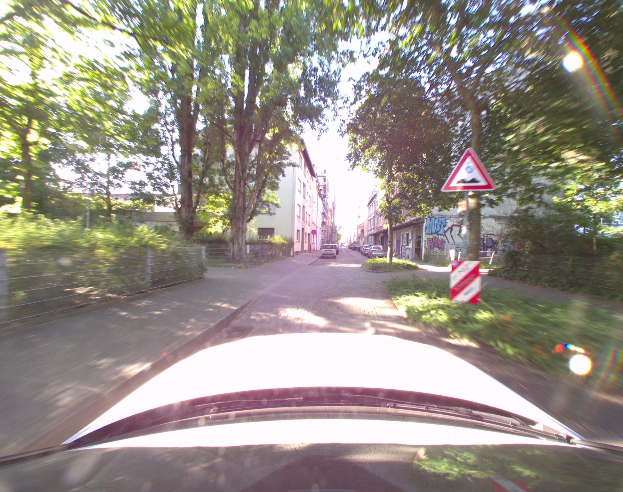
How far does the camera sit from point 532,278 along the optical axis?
29.8ft

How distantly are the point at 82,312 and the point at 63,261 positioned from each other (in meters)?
1.00

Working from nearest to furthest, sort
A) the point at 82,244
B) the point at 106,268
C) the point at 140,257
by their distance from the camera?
the point at 82,244 → the point at 106,268 → the point at 140,257

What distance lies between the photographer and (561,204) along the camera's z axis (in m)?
17.1

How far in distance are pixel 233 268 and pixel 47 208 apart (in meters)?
15.9

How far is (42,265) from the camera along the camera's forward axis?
3888mm

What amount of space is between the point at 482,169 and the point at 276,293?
5.37m

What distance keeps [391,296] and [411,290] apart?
461mm

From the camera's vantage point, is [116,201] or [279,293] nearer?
[279,293]

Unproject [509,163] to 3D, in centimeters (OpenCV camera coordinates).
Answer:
(318, -131, 383)

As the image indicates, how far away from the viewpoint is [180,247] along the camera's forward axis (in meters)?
6.78

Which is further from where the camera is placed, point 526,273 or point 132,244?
point 526,273

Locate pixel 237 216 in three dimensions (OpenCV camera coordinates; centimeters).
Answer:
(-453, -161, 1354)

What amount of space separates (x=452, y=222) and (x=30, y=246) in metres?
23.3

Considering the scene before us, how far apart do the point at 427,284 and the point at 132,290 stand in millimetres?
7295

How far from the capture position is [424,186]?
8.54 metres

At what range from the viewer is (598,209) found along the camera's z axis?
51.0 ft

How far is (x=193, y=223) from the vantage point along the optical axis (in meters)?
14.5

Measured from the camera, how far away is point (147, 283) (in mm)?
5840

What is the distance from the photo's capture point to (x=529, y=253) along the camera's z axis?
32.3 feet

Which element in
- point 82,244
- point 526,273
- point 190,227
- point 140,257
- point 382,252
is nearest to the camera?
point 82,244

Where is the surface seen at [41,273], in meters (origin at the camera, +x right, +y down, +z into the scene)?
(-4.49, 0.46, 3.81)
